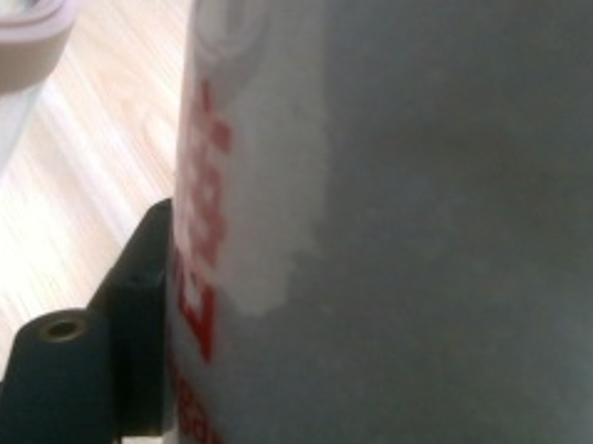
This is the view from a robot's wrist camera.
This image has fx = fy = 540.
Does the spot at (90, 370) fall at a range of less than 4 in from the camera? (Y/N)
Y
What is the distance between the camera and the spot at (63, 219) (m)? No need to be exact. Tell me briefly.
Looking through the camera, the spot at (63, 219) is about 0.21 m away.
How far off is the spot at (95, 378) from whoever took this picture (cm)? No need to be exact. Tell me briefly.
The spot at (95, 378) appears at a camera distance of 7 cm.
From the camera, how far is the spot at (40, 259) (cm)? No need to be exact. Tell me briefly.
In this image, the depth of the spot at (40, 259) is roughly 19 cm.
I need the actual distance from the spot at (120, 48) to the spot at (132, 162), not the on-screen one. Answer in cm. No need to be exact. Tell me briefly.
The distance from the spot at (120, 48) to the spot at (132, 162) is 10 cm.
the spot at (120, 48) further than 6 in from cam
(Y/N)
Y
